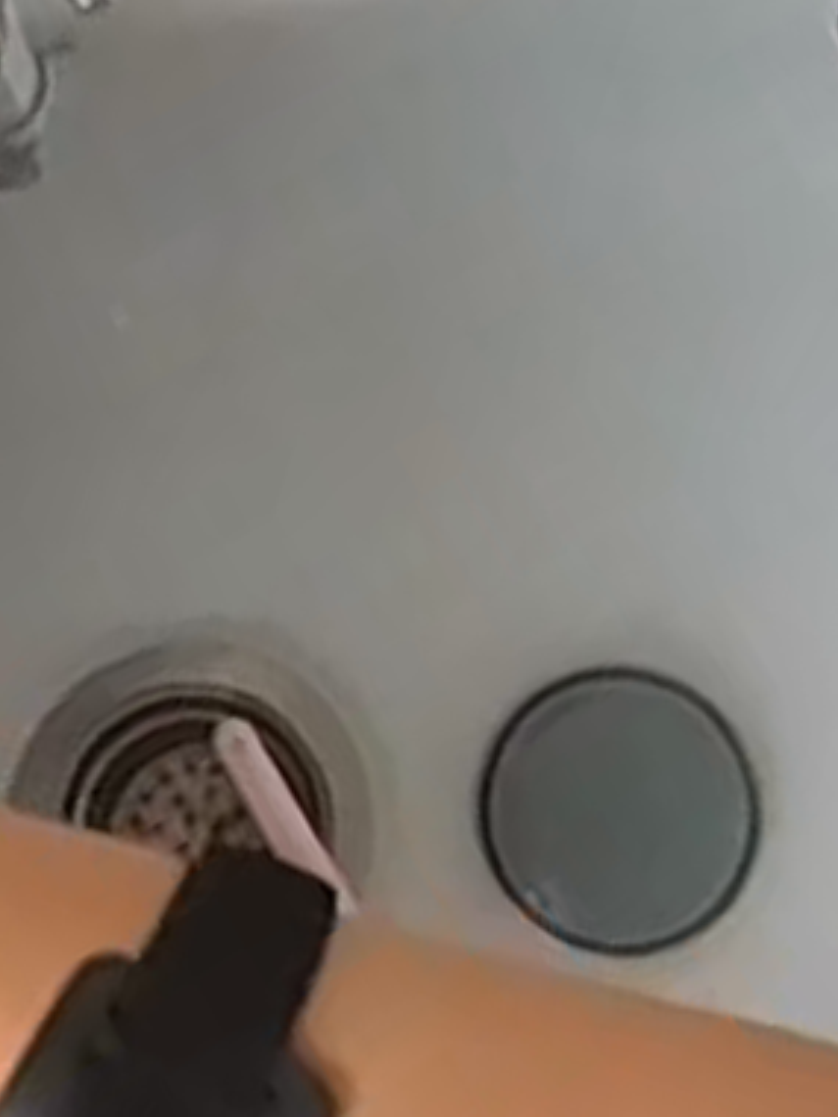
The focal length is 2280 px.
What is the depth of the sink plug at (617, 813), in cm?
69.2
